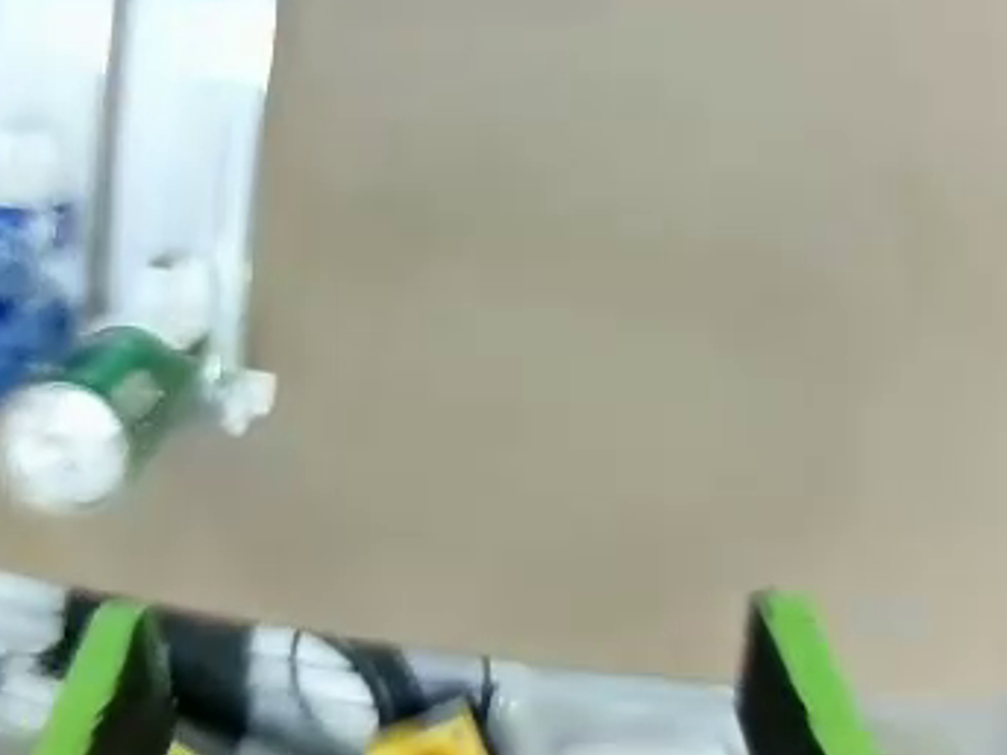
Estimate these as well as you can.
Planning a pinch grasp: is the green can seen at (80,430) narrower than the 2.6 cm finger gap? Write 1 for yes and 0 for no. 0
